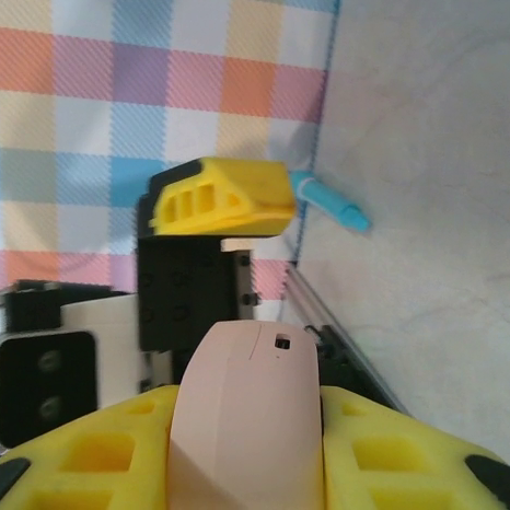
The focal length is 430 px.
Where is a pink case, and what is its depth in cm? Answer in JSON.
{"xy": [245, 450], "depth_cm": 7.1}
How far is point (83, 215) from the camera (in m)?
0.737
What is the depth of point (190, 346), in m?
0.205
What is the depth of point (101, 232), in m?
0.753
